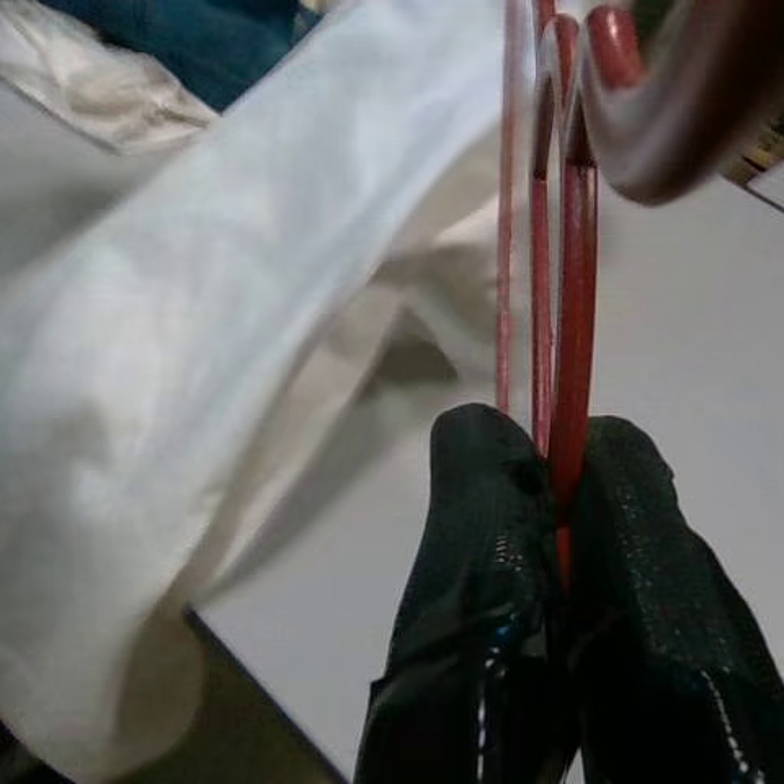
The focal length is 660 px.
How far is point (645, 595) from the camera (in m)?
0.060
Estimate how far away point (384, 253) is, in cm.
23.9
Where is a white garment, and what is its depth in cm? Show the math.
Location: (113, 93)
Endpoints: (63, 122), (102, 44)
Apparent size = √((102 - 63)² + (122 - 44)²) = 87 px
True size ≈ 7.0 cm
Depth = focal length × true size / apparent size = 660 × 7.0 / 87 = 53.1 cm
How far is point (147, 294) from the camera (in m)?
0.256
